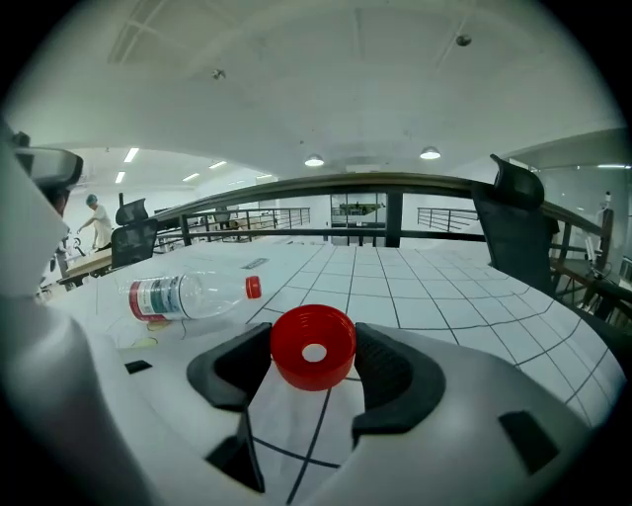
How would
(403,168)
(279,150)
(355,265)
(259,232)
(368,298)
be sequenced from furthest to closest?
(403,168), (279,150), (259,232), (355,265), (368,298)

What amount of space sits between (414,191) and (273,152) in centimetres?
474.6

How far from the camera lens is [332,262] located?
0.375m

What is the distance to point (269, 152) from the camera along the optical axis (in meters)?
3.839

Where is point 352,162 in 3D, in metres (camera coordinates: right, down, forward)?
(1.565, -3.499, 5.365)

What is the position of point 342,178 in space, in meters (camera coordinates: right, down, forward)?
(0.113, -0.276, 0.537)

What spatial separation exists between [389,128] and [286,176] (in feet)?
12.355

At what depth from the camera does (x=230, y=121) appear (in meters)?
2.309

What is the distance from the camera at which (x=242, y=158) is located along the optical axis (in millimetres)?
3136

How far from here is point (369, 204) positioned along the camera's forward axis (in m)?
6.919

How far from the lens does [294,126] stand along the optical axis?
10.933ft

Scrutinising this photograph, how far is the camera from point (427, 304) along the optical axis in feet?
0.612

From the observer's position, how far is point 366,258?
392mm

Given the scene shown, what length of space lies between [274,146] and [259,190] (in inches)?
173.23

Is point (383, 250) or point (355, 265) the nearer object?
point (355, 265)

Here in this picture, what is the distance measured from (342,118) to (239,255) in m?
4.314

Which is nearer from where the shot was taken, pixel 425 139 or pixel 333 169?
pixel 425 139

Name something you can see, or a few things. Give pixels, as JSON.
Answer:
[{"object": "red lid", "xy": [312, 346]}]
